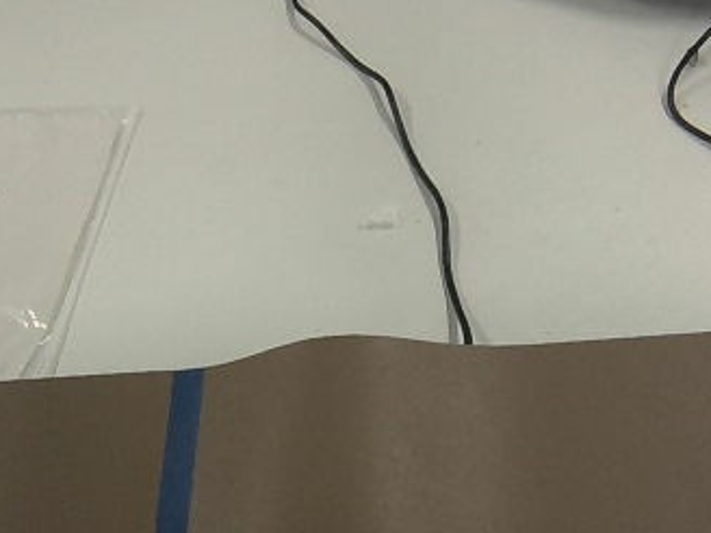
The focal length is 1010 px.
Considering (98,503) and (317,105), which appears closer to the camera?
(98,503)

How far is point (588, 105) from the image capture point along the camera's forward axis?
1.743ft

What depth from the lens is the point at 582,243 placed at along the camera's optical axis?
47.2cm

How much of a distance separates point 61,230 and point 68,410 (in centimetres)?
21.5

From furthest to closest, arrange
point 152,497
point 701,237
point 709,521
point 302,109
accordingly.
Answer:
1. point 302,109
2. point 701,237
3. point 152,497
4. point 709,521

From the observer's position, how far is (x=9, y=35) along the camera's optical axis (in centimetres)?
62.3

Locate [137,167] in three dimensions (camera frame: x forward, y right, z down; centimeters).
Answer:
(53.5, -11.5, -5.2)

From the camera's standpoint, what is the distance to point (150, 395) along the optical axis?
1.022 ft

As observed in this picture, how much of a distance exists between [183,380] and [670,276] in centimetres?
24.3

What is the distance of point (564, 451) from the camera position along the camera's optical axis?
0.932 ft

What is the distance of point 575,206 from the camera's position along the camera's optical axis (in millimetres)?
487

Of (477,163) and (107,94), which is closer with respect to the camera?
(477,163)

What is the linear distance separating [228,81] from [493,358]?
321 millimetres

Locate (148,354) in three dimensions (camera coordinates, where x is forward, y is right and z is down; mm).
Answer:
(452, -93, 40)

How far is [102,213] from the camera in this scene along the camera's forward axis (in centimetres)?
51.5

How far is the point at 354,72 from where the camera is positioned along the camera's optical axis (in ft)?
1.864

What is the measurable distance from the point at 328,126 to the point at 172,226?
4.00 inches

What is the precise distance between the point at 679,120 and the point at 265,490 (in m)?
0.329

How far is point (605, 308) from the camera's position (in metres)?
0.446

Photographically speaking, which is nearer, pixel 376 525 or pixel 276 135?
pixel 376 525

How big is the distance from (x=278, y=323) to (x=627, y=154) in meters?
0.194

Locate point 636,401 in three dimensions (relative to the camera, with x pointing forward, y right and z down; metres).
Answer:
(0.292, 0.081, 0.039)

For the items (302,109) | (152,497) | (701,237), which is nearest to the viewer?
(152,497)
